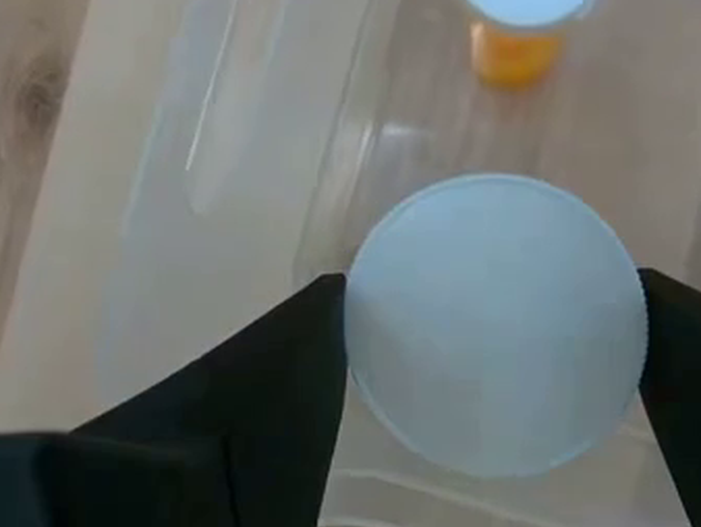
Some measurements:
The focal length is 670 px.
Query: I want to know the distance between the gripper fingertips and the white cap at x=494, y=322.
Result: about 1.2 cm
